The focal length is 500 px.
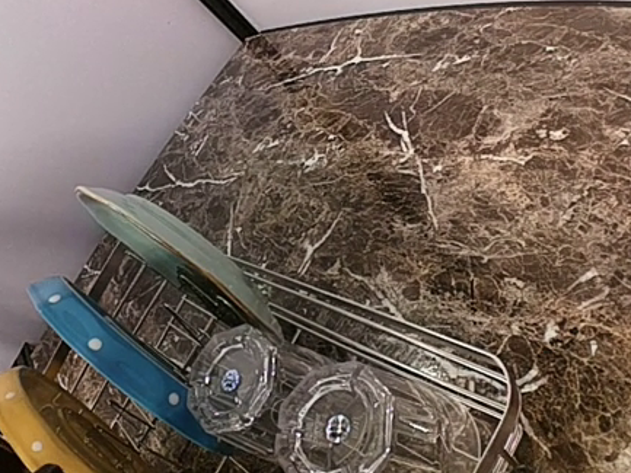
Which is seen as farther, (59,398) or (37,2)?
(37,2)

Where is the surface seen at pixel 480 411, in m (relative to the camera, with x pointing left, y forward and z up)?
(-0.105, 0.291, -0.109)

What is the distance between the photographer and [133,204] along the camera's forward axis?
30.0 centimetres

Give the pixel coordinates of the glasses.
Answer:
[343,431]

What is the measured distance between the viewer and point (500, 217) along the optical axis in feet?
1.177

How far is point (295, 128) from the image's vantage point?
600 mm

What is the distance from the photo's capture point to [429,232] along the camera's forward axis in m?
0.394

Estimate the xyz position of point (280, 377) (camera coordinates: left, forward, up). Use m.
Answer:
(0.018, 0.260, -0.076)

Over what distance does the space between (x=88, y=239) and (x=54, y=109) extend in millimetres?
236

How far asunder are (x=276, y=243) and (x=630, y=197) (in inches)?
12.99

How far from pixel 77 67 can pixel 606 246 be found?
0.800m

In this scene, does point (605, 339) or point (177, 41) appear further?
point (177, 41)

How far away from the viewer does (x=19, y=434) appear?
0.832 feet

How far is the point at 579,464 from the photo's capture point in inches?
9.28

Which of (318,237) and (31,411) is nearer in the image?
(31,411)

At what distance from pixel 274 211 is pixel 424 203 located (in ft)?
0.599

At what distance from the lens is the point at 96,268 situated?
74.7cm

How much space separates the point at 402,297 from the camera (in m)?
0.376
